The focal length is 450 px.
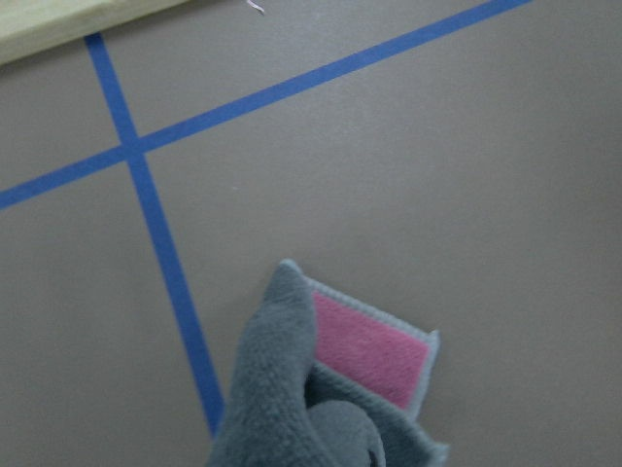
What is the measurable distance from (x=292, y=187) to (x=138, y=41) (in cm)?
13.0

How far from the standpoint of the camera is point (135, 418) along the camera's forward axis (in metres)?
0.204

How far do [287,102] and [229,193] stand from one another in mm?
60

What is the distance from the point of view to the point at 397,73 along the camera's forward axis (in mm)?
250

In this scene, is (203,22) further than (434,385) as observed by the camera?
Yes

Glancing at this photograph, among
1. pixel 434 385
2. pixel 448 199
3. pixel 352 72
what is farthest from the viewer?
pixel 352 72

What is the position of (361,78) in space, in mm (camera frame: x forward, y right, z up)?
(250, 27, 85)

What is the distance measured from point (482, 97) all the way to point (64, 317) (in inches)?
9.55

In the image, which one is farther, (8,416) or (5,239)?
(5,239)

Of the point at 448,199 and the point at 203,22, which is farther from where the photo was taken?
the point at 203,22

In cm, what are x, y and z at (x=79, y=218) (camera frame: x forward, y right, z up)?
(23.2, -12.0, 0.7)

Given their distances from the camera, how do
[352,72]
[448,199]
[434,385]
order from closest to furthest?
[434,385] < [448,199] < [352,72]

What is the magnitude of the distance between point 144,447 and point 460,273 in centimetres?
16.6

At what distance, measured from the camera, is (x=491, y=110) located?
241 mm

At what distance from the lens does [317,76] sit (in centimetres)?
25.1

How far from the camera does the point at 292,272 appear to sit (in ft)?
0.712

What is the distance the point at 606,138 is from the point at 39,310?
0.987ft

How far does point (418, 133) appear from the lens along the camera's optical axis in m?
0.239

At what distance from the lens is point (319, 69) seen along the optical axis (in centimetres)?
25.2

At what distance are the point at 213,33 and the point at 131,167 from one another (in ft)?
0.304

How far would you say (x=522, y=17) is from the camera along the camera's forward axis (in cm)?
25.7

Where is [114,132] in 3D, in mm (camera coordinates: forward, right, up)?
(245, -108, 54)

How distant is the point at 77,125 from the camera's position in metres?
0.247
